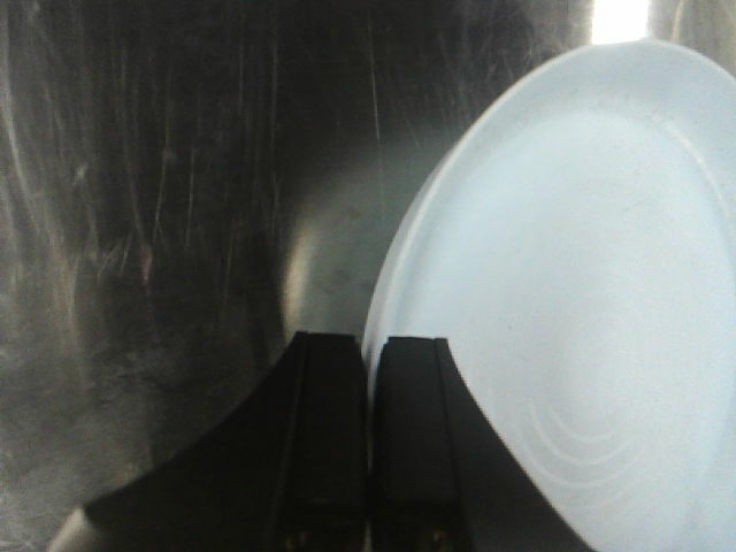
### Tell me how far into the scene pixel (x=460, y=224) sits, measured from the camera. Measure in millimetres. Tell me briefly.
Depth: 144 millimetres.

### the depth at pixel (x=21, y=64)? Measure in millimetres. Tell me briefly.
Its depth is about 149 millimetres.

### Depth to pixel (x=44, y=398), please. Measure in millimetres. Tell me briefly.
It's about 144 millimetres away.

